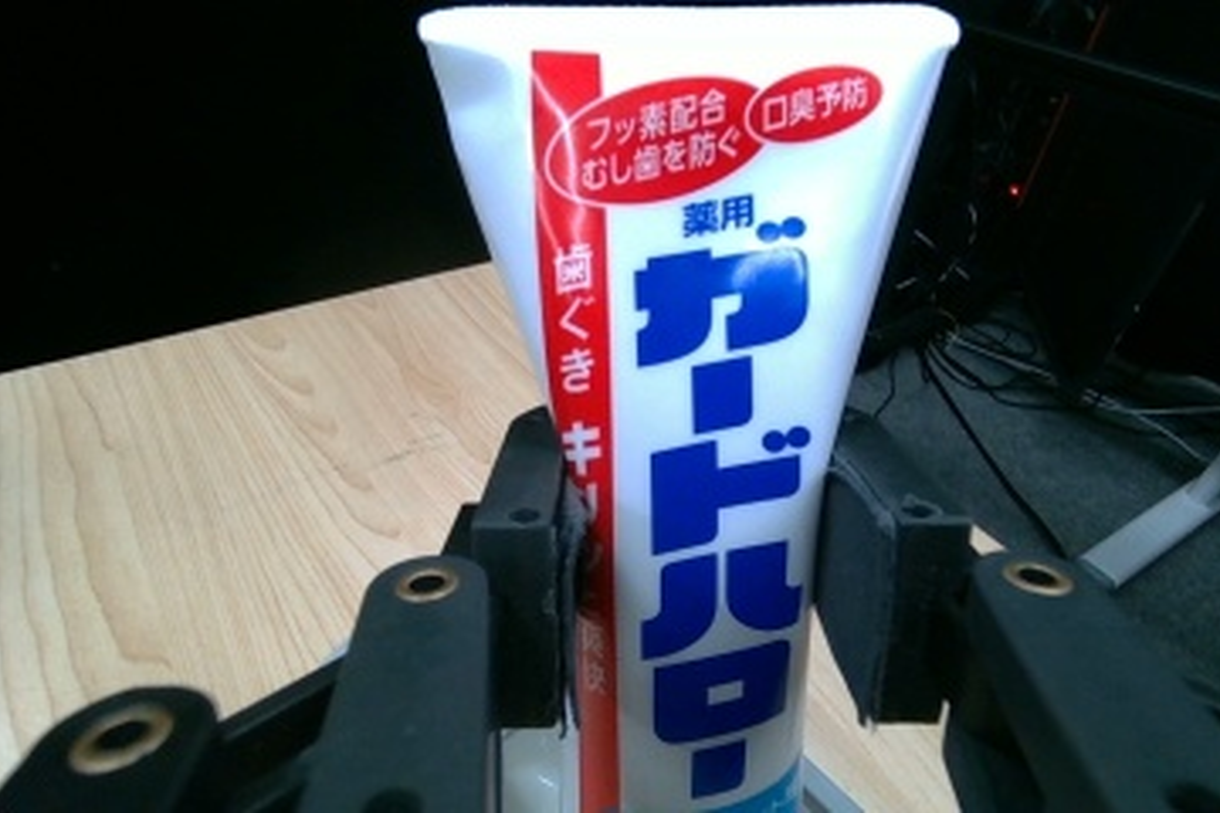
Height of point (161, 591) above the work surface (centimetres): 0
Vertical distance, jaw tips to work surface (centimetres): 19
